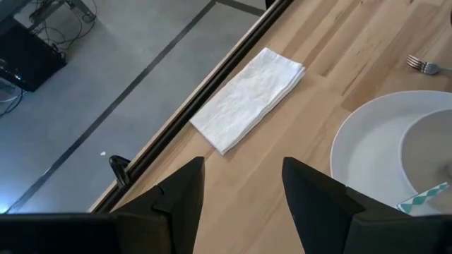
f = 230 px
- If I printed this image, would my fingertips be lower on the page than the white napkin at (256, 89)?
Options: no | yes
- yes
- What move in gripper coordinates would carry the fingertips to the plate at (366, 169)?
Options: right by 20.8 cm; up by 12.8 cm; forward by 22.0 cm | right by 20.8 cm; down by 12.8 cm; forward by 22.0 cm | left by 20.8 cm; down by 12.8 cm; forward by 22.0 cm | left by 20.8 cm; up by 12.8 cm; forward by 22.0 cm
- right by 20.8 cm; down by 12.8 cm; forward by 22.0 cm
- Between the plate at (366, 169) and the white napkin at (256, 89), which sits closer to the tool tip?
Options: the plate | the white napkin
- the plate
